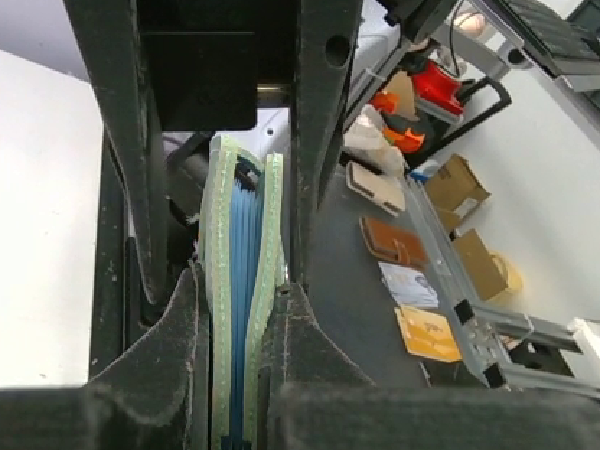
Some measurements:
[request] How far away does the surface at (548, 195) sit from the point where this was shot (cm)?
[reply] Approximately 247.3 centimeters.
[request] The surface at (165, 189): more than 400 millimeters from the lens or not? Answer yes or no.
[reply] No.
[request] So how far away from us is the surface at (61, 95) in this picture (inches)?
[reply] About 27.0 inches from the camera.
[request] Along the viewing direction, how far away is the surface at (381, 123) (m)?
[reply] It's about 1.052 meters away.
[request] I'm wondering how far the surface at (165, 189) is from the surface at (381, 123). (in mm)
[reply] About 900 millimeters apart.
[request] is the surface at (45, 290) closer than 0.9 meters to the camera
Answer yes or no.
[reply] Yes.
